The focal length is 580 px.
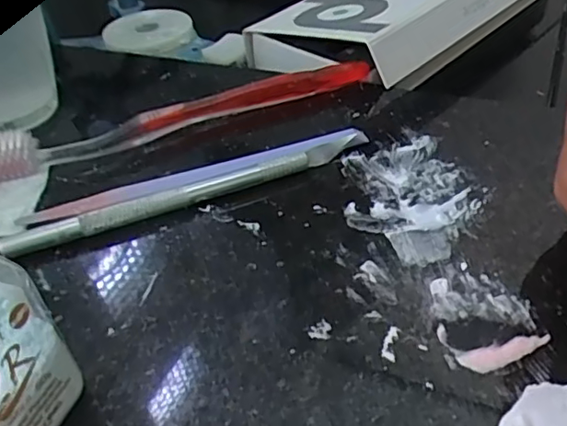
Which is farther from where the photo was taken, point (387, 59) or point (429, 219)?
point (387, 59)

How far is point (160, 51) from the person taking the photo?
34.8 cm

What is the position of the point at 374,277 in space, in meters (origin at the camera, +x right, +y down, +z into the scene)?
(0.029, 0.021, 0.187)

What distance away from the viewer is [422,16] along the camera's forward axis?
0.948 feet

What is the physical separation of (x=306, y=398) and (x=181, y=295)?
5.5 centimetres

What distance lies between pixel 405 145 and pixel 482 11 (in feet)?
0.422

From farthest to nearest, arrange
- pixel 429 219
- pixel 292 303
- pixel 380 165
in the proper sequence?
pixel 380 165, pixel 429 219, pixel 292 303

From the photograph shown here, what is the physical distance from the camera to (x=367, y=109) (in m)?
0.262

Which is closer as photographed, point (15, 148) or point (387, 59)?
point (15, 148)

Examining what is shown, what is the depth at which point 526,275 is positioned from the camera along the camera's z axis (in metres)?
0.181

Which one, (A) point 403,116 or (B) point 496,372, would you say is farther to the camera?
(A) point 403,116

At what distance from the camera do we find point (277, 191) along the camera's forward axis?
0.223 m

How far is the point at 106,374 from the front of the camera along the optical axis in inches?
6.61

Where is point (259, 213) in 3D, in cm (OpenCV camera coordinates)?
(-0.9, 0.0, 21.4)

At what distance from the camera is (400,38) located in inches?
10.98

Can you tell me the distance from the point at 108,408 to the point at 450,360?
0.311ft

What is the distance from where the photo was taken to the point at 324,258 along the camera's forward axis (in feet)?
0.640

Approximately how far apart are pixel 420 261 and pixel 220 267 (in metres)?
0.066

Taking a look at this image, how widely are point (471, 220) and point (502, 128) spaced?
0.202 feet

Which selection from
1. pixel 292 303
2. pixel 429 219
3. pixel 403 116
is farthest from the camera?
pixel 403 116

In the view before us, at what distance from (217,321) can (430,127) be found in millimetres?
128

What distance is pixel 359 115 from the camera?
0.258m

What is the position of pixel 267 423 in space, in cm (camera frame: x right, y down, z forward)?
(-0.4, 5.5, 15.2)
